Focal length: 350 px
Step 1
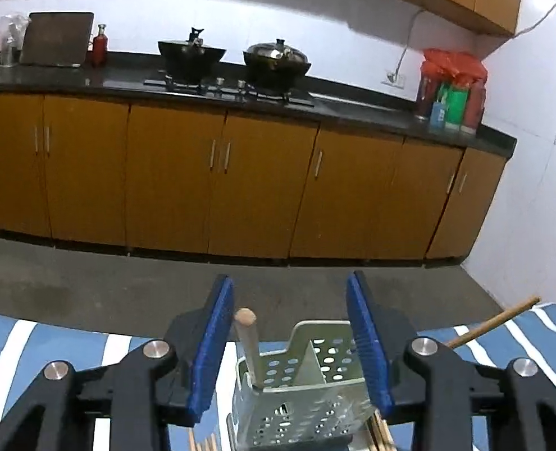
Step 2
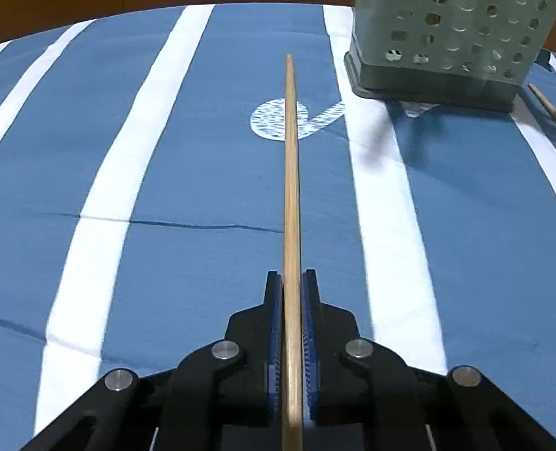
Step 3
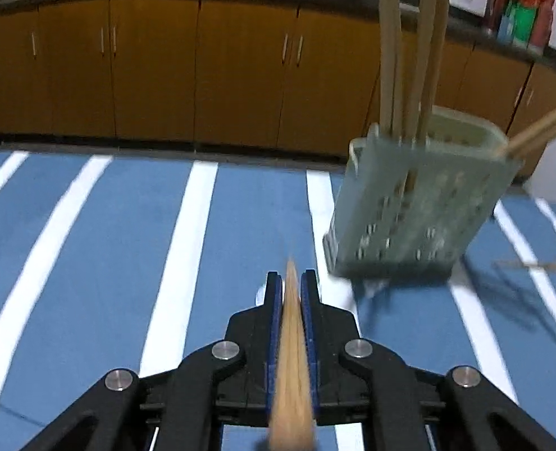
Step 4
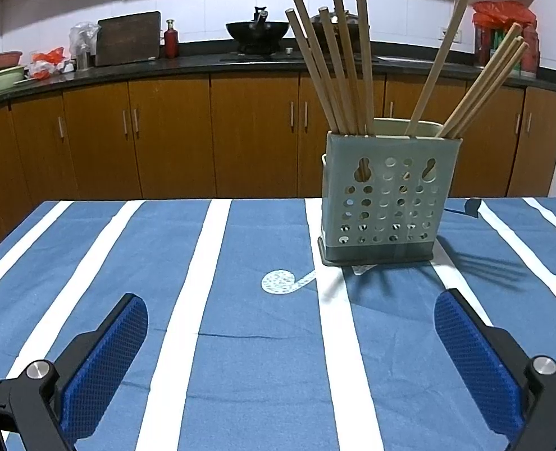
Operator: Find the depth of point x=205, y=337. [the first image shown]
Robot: 0.09 m
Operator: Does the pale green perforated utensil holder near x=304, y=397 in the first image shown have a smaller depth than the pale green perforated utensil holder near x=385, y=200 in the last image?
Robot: Yes
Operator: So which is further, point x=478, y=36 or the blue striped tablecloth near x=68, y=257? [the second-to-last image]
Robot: Point x=478, y=36
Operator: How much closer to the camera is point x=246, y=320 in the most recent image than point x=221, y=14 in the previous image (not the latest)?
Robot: 0.83 m
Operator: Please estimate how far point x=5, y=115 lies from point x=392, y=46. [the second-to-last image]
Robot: 1.94 m
